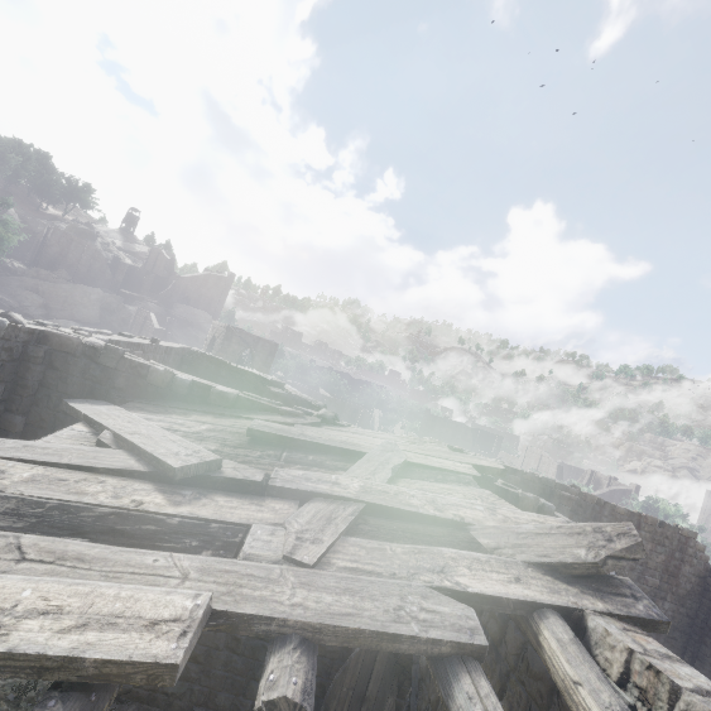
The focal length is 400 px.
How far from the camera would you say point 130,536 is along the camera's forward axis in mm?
4091

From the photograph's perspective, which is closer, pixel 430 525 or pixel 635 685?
pixel 635 685

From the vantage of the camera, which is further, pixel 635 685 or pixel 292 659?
pixel 635 685

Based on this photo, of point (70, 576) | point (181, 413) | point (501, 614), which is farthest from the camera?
point (181, 413)

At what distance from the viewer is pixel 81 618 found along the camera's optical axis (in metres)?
2.80

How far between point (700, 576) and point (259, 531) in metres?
26.7

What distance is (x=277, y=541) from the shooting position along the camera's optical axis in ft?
14.3

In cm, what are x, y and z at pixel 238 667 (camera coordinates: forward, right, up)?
(891, -257, -684)

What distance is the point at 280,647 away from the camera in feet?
10.4

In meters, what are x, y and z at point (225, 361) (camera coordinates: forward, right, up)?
(18.39, -5.92, -0.32)

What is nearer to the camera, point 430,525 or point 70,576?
point 70,576

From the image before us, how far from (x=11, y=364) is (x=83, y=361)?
3.91ft

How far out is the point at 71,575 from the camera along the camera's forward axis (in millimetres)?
3396

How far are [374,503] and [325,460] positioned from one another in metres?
1.86

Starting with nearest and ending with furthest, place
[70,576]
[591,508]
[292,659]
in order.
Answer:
[292,659] < [70,576] < [591,508]

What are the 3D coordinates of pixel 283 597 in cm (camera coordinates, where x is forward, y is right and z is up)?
(350, -62, -209)

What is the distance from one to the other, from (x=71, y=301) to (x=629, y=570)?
71.9 metres

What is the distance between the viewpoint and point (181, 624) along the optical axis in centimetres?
284

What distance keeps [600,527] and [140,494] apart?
558 centimetres

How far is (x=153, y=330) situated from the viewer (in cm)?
5433

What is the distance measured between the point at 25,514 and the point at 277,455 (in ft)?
11.3

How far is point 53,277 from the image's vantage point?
60.9 meters

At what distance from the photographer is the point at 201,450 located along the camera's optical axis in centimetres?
575
